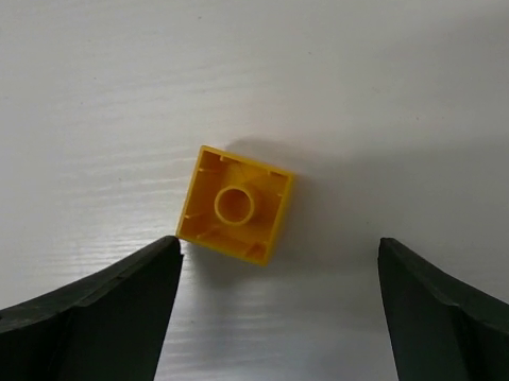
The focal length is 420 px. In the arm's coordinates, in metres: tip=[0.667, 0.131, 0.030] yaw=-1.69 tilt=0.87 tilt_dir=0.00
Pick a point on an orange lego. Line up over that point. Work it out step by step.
Orange lego: at (238, 195)
Spot straight below the gripper: (277, 246)
Error right in the picture ≈ -0.011 m
Error up in the picture ≈ 0.019 m
Picture right, in the arm's axes = (cos(yaw), sin(yaw)) = (cos(-1.69), sin(-1.69)) = (-0.119, -0.993)
Picture up, in the arm's axes = (-sin(yaw), cos(yaw)) = (0.993, -0.119)
Move = error right × picture right + error up × picture up = -0.011 × (-0.119, -0.993) + 0.019 × (0.993, -0.119) = (0.020, 0.009) m
Goal = tip + move = (0.667, 0.131) + (0.020, 0.009) = (0.687, 0.140) m
Length of the move = √(0.020² + 0.009²) = 0.022 m
Already lined up (within 0.02 m)? 0.022 ≥ 0.02, so no
